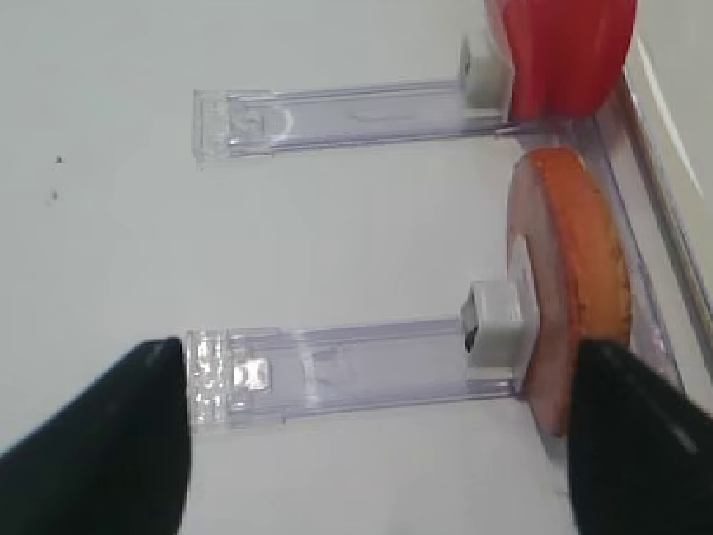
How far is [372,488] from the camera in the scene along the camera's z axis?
0.319 metres

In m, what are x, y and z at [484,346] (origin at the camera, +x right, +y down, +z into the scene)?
(0.044, 0.027, 0.295)

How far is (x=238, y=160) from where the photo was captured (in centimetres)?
39.6

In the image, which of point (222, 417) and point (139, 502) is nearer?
point (139, 502)

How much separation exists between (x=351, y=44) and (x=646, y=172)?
0.163 meters

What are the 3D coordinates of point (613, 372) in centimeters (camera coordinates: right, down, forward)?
(3.1, 1.3, 10.6)

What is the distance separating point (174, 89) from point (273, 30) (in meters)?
0.061

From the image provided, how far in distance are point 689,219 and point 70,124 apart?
0.954ft

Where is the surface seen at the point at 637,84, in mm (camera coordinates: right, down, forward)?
(134, -87, 396)

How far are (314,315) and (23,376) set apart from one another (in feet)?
0.391

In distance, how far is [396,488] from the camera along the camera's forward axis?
31.8 centimetres

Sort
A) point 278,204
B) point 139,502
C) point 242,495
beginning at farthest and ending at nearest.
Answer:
point 278,204, point 242,495, point 139,502

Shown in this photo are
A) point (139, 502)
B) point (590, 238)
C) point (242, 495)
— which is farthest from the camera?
point (242, 495)

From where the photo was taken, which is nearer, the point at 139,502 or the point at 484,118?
the point at 139,502

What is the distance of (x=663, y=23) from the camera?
1.361ft

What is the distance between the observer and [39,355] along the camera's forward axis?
1.171 feet

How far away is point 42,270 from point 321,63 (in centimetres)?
16.5

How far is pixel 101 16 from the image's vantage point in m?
0.449

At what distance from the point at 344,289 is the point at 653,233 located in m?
0.131

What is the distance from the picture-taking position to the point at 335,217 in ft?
1.239

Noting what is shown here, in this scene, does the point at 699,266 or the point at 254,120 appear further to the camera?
the point at 254,120

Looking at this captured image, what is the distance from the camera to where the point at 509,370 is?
0.305 meters

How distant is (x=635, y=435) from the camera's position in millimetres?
96
